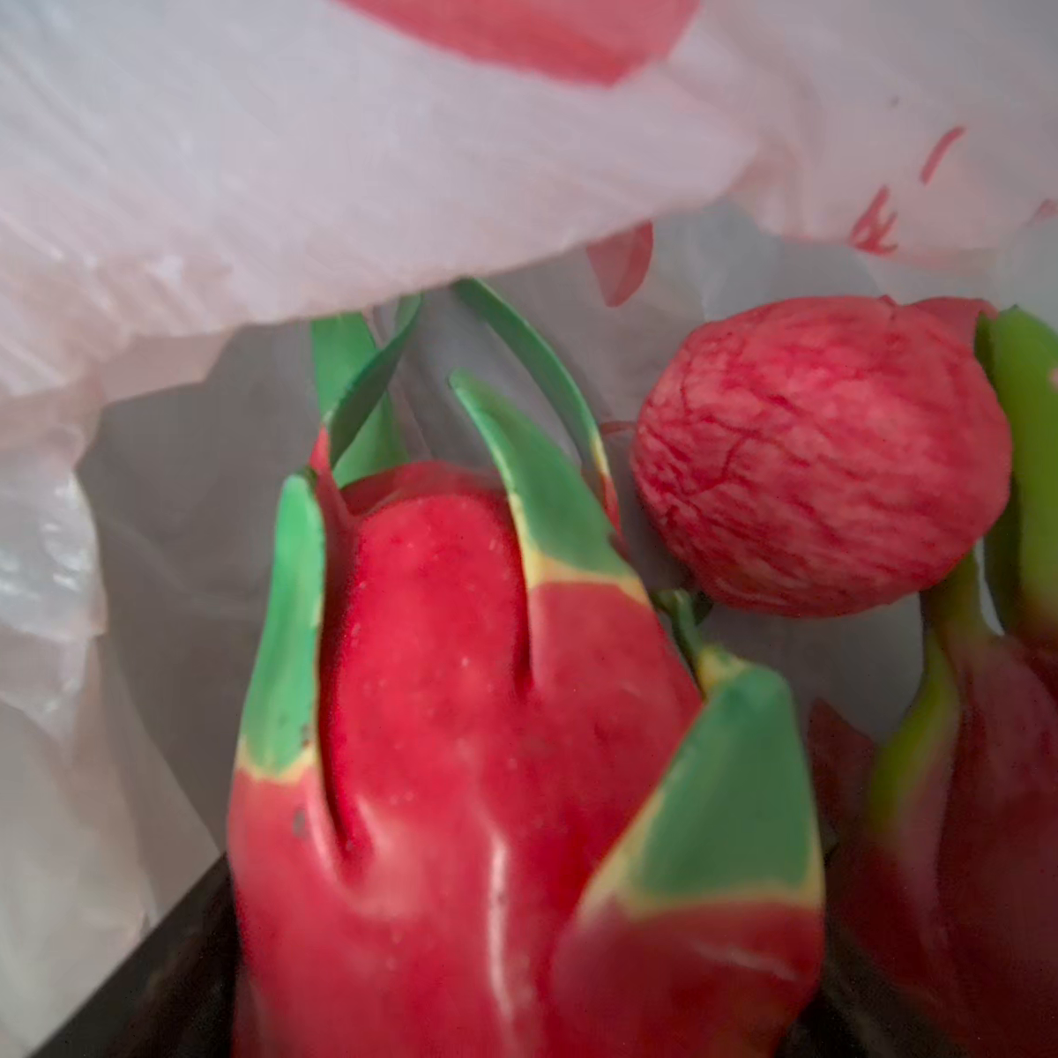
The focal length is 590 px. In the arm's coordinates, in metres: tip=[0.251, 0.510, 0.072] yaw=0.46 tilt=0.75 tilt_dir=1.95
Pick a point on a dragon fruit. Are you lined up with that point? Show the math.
Dragon fruit: at (527, 868)
Where the gripper would land if lowered straight down: (510, 869)
Error right in the image ≈ -0.002 m
Error up in the image ≈ 0.009 m
Image right, in the arm's axes = (cos(yaw), sin(yaw)) = (cos(0.46), sin(0.46)) = (0.896, 0.444)
Image up, in the arm's axes = (-sin(yaw), cos(yaw)) = (-0.444, 0.896)
Move = error right · image right + error up · image up = -0.002 · (0.896, 0.444) + 0.009 · (-0.444, 0.896) = (-0.006, 0.007) m
Goal = tip + move = (0.251, 0.510) + (-0.006, 0.007) = (0.245, 0.517) m
Distance to move = √((-0.006)² + 0.007²) = 0.009 m
Lined up (within 0.02 m)? 0.009 < 0.02, so yes
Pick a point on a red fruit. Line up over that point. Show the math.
Red fruit: at (822, 457)
Where the gripper would land if lowered straight down: (510, 869)
Error right in the image ≈ 0.048 m
Error up in the image ≈ 0.060 m
Image right, in the arm's axes = (cos(yaw), sin(yaw)) = (cos(0.46), sin(0.46)) = (0.896, 0.444)
Image up, in the arm's axes = (-sin(yaw), cos(yaw)) = (-0.444, 0.896)
Move = error right · image right + error up · image up = 0.048 · (0.896, 0.444) + 0.060 · (-0.444, 0.896) = (0.016, 0.075) m
Goal = tip + move = (0.251, 0.510) + (0.016, 0.075) = (0.267, 0.585) m
Distance to move = √(0.016² + 0.075²) = 0.077 m
Lined up to begin with (within 0.02 m)? 0.077 ≥ 0.02, so no
